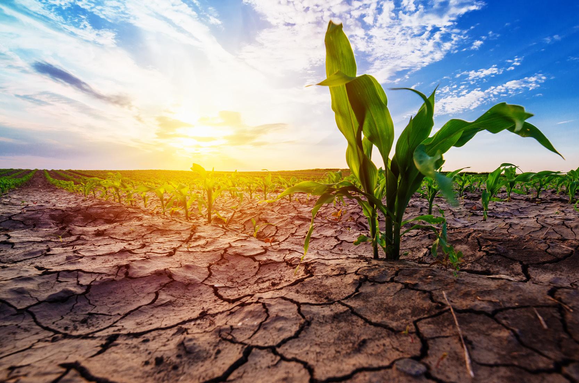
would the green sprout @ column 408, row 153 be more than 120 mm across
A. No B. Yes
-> B.
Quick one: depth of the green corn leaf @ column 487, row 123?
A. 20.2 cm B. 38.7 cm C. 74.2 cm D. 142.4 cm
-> B.
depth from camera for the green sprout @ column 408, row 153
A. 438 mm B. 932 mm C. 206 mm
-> A.
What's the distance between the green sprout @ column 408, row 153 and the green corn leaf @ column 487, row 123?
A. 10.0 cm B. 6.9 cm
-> A.
